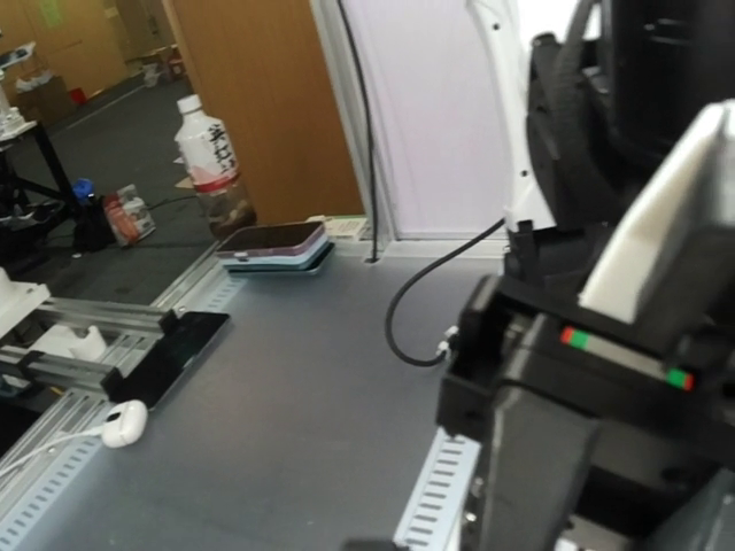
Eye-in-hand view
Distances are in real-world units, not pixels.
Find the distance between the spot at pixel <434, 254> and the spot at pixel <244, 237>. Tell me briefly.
That's roughly 26.6 cm.

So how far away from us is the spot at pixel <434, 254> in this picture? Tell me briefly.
Roughly 72.1 cm from the viewpoint.

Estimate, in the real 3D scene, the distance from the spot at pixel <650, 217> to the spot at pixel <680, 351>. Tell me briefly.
Looks like 3.1 cm.

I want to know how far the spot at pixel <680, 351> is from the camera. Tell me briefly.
Its depth is about 8.0 cm.

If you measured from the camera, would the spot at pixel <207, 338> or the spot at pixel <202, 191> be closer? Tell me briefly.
Going with the spot at pixel <207, 338>.

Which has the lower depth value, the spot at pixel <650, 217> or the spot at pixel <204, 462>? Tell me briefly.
The spot at pixel <650, 217> is the nearer one.

